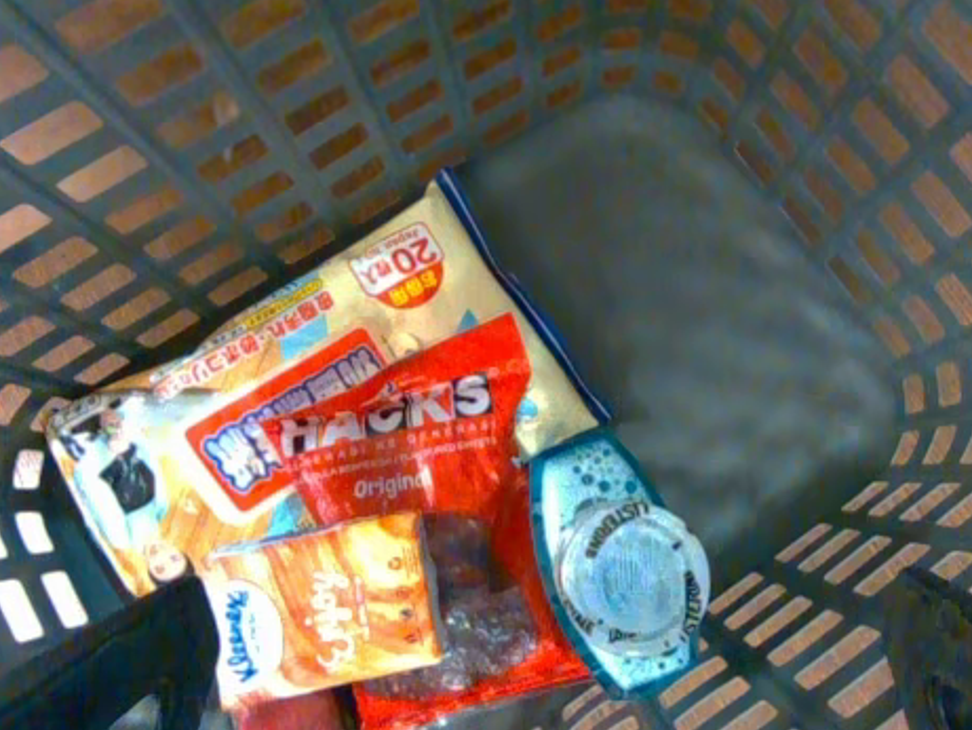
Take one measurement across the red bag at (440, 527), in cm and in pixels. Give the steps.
Physical size: about 13.9 cm
Endpoints: (388, 368), (497, 700)
Size in the image = sqrt((497 - 388)^2 + (700 - 368)^2) = 349 px
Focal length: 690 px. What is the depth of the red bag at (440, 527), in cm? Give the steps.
Depth = focal length * physical size / size in the image = 690 * 13.9 / 349 = 27.5 cm
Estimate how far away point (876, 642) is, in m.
0.187
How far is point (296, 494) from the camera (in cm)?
28.6
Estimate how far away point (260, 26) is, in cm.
21.1
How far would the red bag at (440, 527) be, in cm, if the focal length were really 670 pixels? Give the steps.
Depth = focal length * physical size / size in the image = 670 * 13.9 / 349 = 26.7 cm
